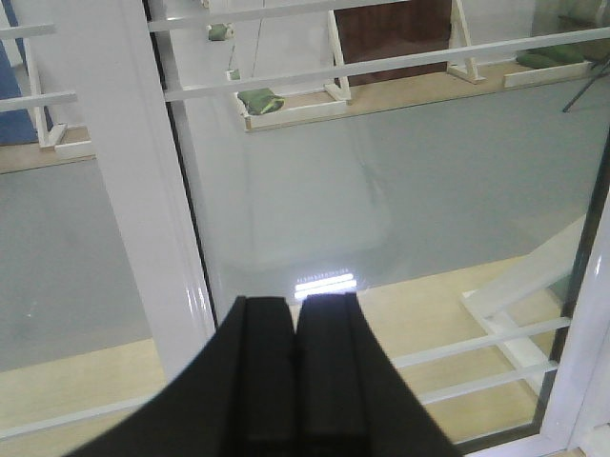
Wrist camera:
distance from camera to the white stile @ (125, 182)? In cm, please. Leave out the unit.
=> 49.8
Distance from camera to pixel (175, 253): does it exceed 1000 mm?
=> No
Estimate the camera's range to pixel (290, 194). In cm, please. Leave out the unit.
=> 56.4
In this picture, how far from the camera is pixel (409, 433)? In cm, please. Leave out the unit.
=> 7.0
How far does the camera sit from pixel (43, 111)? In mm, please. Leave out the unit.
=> 463
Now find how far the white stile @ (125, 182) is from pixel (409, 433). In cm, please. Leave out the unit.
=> 47.5
